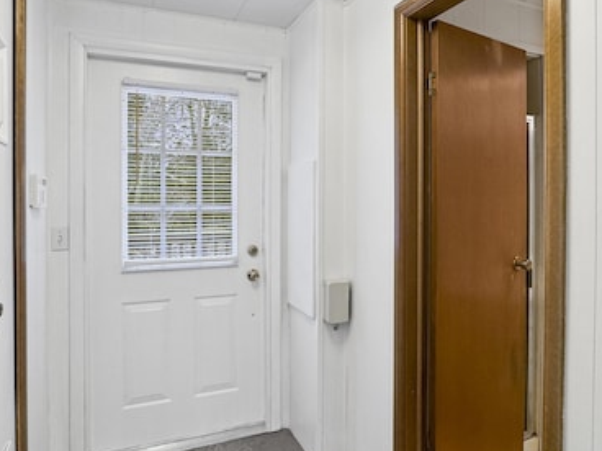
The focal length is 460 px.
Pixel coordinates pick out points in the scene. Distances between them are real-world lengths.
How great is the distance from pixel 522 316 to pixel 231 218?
156cm

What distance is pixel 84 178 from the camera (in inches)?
88.7

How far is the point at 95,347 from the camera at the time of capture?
235 cm

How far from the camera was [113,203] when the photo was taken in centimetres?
234

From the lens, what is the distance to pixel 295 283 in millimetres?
2418

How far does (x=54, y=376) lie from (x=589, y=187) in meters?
2.31

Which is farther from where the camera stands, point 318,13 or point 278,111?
point 278,111

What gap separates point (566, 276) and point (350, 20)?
5.15ft

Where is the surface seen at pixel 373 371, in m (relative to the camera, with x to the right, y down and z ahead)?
(0.32, 0.63, 1.99)

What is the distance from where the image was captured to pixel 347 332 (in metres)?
2.20

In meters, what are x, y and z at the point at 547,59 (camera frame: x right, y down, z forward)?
(0.62, -0.41, 1.08)

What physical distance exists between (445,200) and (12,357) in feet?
5.30

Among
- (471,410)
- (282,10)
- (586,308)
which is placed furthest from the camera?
(282,10)

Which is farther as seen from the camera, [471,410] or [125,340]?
[125,340]

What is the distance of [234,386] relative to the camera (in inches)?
102

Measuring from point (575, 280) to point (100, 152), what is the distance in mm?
2116

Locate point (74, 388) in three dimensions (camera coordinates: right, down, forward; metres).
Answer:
(-1.06, 0.77, 2.27)

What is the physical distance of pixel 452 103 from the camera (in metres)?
1.76

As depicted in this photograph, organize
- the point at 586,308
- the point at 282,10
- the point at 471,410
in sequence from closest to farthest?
the point at 586,308 < the point at 471,410 < the point at 282,10

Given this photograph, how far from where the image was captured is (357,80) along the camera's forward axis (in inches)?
81.7

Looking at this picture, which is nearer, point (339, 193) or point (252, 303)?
point (339, 193)

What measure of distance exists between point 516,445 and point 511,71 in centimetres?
174

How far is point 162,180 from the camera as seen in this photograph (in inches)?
95.1
